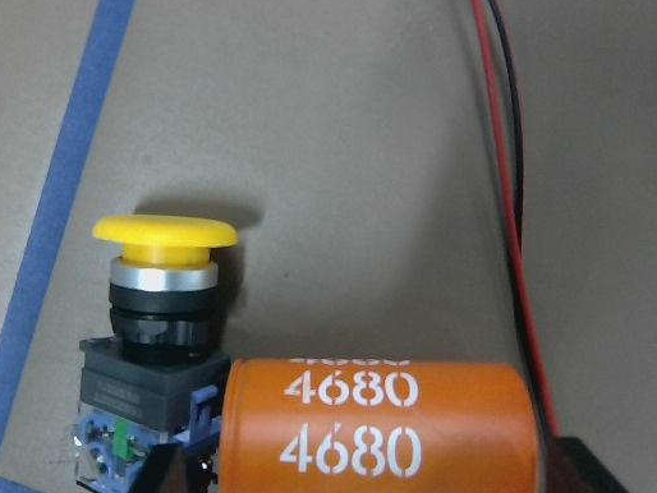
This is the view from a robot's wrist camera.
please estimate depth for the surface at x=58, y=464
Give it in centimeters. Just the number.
19.4

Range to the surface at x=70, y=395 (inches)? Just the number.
7.5

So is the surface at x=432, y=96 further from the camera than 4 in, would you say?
Yes

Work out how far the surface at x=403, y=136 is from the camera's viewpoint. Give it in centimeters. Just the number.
18.2

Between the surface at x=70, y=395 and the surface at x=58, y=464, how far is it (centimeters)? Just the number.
2.5

